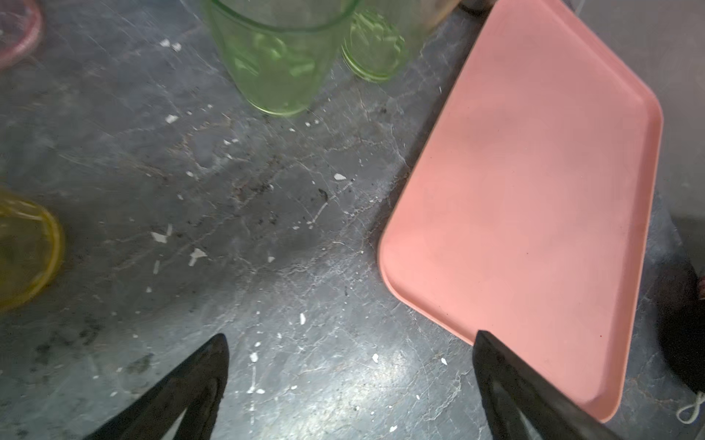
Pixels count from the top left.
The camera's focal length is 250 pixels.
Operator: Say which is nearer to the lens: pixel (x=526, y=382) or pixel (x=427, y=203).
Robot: Pixel (x=526, y=382).
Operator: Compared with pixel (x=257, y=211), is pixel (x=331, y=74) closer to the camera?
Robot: No.
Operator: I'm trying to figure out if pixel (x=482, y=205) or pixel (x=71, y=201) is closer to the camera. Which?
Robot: Pixel (x=71, y=201).
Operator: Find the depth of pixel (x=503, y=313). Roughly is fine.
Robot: Around 218 mm.
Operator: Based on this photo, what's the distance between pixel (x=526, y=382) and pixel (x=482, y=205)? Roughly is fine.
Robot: Around 187 mm.
